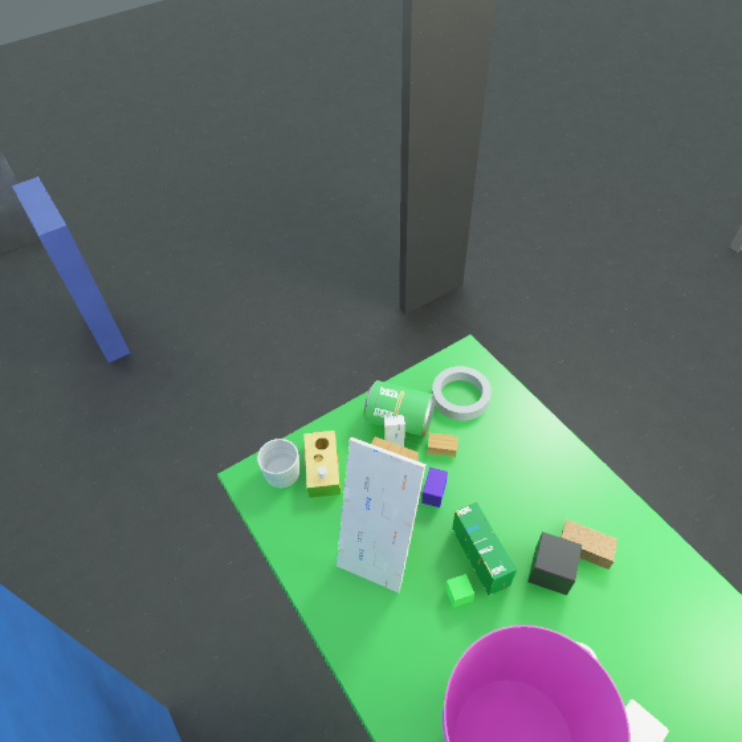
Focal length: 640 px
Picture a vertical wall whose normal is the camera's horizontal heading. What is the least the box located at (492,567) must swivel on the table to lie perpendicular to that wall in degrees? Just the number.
21
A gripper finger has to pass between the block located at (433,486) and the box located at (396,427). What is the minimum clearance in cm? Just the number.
7
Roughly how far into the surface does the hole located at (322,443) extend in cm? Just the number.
3
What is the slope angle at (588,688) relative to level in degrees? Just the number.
85
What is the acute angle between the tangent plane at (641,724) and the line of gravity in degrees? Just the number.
90
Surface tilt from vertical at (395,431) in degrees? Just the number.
2
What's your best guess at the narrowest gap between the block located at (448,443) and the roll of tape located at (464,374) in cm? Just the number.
5
